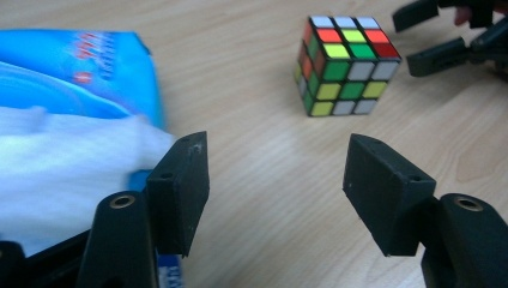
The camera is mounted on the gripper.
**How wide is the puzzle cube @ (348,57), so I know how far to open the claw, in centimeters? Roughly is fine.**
8 cm

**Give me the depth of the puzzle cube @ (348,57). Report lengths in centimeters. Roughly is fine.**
Maybe 17 cm.

